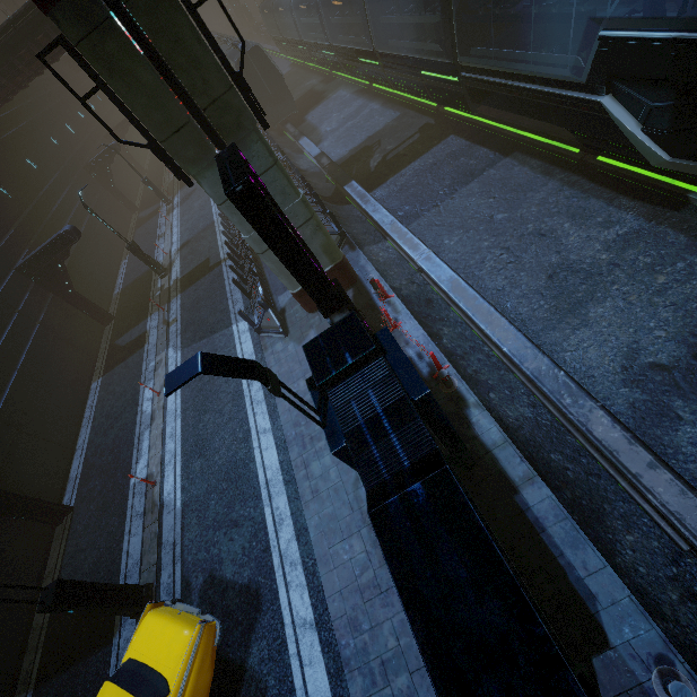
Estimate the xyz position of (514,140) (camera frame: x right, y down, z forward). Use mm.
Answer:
(6927, -8665, 14947)

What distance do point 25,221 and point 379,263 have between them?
21403 mm

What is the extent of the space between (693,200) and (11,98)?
3592 cm

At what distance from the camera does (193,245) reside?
22342 millimetres

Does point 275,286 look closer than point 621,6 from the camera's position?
No

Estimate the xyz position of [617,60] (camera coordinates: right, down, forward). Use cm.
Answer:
(630, -675, 837)

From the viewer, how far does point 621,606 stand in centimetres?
552

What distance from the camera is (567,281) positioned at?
1021 centimetres

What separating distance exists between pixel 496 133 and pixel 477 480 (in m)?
15.3

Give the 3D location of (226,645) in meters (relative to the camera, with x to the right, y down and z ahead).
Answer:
(-2.67, 6.52, 8.00)

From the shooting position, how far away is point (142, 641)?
7097 mm

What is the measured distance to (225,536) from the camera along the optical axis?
377 inches

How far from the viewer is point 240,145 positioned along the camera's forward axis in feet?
29.4

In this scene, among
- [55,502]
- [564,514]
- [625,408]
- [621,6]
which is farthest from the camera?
[55,502]

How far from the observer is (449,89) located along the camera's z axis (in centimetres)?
1560

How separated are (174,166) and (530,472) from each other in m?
10.7

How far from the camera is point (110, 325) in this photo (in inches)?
844

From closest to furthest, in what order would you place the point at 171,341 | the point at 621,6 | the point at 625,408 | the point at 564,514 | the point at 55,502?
1. the point at 564,514
2. the point at 625,408
3. the point at 621,6
4. the point at 55,502
5. the point at 171,341

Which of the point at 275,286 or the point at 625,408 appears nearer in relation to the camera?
the point at 625,408

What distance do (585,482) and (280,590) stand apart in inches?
271

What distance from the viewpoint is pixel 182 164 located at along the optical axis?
8.84 metres

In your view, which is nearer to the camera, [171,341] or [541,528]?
[541,528]

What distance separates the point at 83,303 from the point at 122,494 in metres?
13.2
